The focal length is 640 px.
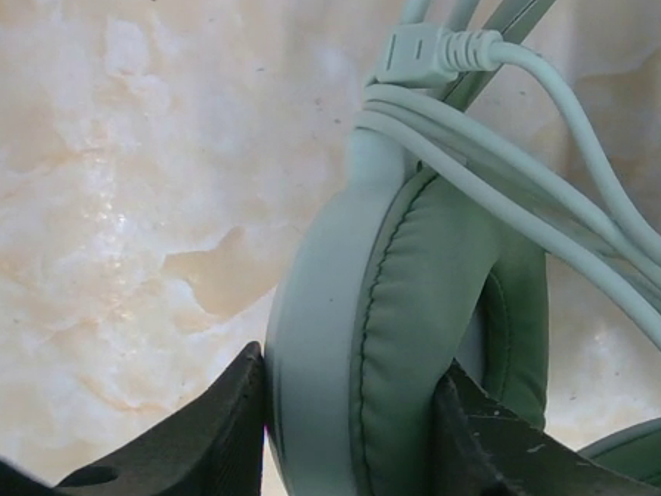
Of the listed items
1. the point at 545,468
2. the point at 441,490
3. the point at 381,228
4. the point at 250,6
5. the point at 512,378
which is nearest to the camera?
the point at 545,468

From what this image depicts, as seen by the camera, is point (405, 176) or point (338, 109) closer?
point (405, 176)

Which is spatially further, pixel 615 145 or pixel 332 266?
pixel 615 145

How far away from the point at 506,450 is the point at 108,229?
17.1cm

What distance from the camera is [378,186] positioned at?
13.4 centimetres

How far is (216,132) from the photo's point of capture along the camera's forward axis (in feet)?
0.69

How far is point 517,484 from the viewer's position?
7.1 cm

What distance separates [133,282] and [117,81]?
68 mm

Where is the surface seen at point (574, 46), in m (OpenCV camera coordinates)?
(0.076, -0.063, 0.199)

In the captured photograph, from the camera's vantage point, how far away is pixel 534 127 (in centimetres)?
20.6

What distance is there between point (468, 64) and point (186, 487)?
102 mm

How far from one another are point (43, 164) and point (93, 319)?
0.184 feet

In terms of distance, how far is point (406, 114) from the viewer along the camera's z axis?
13.5cm

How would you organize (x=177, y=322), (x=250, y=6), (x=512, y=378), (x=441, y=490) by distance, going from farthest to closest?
1. (x=177, y=322)
2. (x=250, y=6)
3. (x=512, y=378)
4. (x=441, y=490)

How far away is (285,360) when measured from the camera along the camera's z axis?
0.12 meters

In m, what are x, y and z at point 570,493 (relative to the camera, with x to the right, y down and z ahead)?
(0.027, 0.028, 0.070)

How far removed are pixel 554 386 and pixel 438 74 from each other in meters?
0.14

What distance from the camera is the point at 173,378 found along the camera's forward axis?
235 mm

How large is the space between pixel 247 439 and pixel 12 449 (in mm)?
182

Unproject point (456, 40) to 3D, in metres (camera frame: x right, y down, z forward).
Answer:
(0.027, -0.044, 0.136)

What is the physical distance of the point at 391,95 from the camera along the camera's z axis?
5.34 inches

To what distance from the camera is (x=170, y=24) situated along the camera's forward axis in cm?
20.1

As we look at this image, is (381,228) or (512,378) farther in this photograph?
(512,378)
